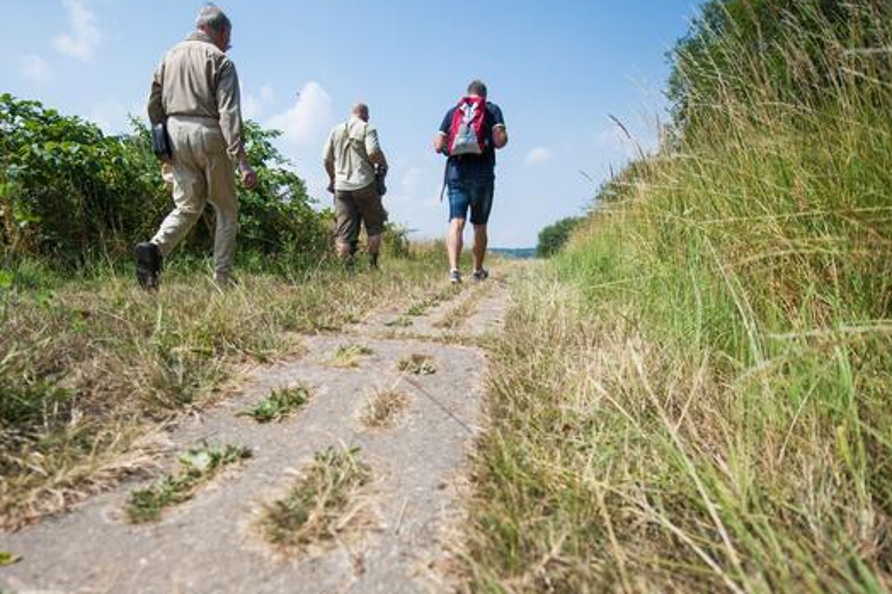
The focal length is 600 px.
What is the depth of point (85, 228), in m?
4.981
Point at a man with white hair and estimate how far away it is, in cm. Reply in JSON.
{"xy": [200, 143], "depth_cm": 370.2}
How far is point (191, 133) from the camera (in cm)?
367.3
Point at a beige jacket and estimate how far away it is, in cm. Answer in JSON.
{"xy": [198, 89], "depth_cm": 364.4}
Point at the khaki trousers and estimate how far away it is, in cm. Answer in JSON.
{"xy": [201, 188], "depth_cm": 388.6}
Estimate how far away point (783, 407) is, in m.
1.596
